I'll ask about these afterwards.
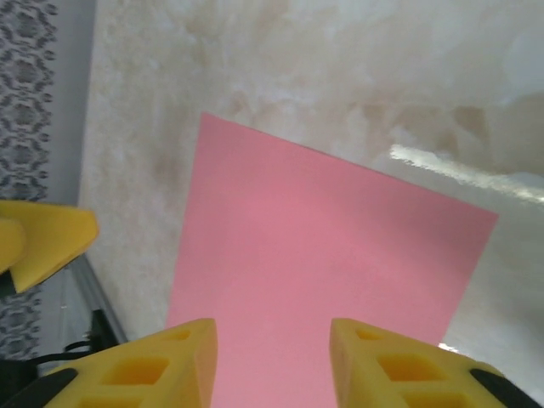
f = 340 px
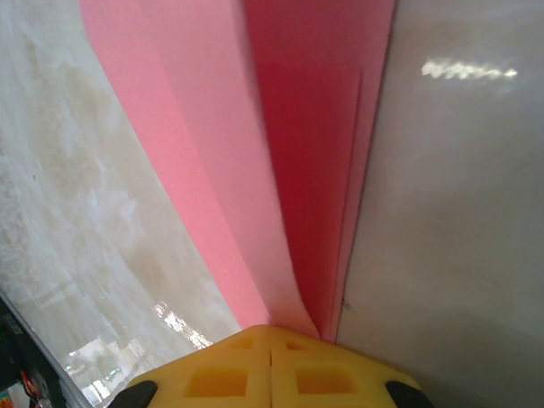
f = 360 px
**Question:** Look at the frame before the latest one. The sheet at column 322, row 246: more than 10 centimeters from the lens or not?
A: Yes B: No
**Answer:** A

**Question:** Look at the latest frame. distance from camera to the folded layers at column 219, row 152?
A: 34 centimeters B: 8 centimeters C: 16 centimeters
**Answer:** B

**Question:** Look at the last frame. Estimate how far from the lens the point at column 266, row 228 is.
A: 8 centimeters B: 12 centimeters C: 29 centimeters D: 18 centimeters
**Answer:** A

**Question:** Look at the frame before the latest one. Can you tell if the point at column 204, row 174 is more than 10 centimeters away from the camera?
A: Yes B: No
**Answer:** A

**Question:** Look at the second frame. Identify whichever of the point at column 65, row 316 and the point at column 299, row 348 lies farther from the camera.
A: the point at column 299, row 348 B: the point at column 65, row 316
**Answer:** B

